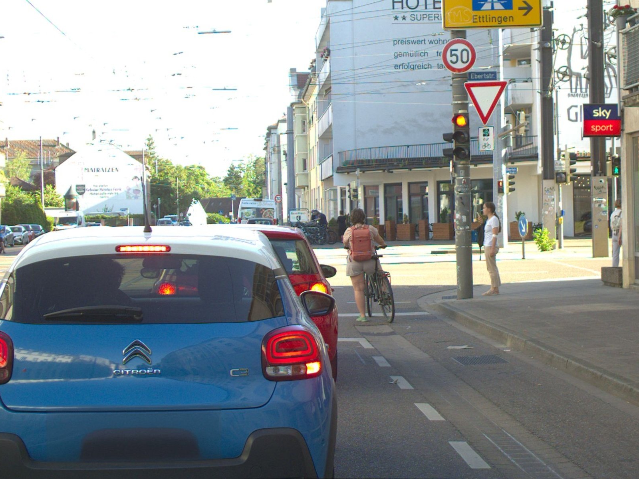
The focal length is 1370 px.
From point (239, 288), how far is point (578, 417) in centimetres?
533

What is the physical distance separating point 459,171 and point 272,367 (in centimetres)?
6461

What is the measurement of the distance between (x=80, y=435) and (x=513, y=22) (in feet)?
61.1

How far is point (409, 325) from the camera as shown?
19.8m

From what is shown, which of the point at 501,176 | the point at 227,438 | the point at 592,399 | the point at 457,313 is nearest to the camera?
the point at 227,438

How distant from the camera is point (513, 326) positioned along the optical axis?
17.2 m

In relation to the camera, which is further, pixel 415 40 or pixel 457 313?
pixel 415 40

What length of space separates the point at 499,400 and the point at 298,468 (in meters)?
6.14

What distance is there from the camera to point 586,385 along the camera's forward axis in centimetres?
1225

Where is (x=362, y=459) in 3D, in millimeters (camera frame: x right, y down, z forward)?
(274, 1403, 8789)

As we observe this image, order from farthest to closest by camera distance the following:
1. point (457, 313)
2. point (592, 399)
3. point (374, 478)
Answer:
point (457, 313)
point (592, 399)
point (374, 478)

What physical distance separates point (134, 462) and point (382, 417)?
17.4 feet

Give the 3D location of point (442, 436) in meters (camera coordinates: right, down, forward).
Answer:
(0.88, 1.40, 9.73)

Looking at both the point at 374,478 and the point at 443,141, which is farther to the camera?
the point at 443,141

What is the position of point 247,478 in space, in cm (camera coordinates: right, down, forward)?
(-29, 96, 555)

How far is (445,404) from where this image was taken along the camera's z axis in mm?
11440

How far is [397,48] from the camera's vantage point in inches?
2907

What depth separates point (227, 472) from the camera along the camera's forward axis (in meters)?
5.60

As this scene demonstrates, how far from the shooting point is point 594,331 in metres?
15.8

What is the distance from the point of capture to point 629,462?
847cm

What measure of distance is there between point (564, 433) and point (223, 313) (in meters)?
4.55

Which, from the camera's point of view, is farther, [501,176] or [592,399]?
[501,176]

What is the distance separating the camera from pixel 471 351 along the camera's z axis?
15.6m
